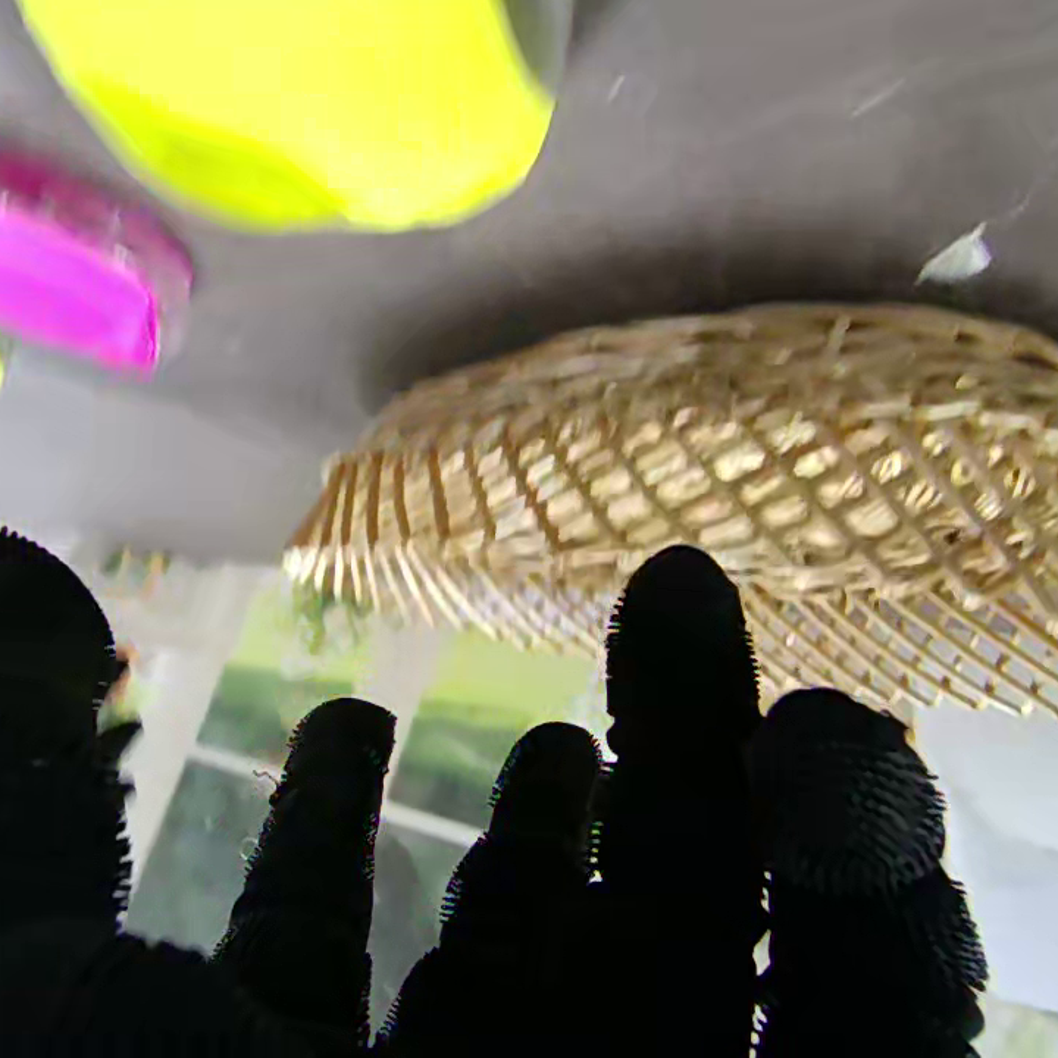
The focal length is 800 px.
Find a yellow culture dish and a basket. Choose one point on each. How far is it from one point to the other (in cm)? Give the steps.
Yellow culture dish: pixel (309, 112), depth ≈ 14.1 cm
Basket: pixel (883, 450), depth ≈ 17.0 cm
Offset in the image plane ≈ 12.9 cm
Depth offset = 17.0 − 14.1 = 2.9 cm
Straight-line distance = √(offset in the image plane² + depth offset²) = √(12.9² + 2.9²) = 13.2 cm
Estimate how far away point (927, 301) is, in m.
0.19
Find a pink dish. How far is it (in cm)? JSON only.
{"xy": [34, 247], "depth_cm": 22.5}
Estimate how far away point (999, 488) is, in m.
0.16
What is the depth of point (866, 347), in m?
0.18
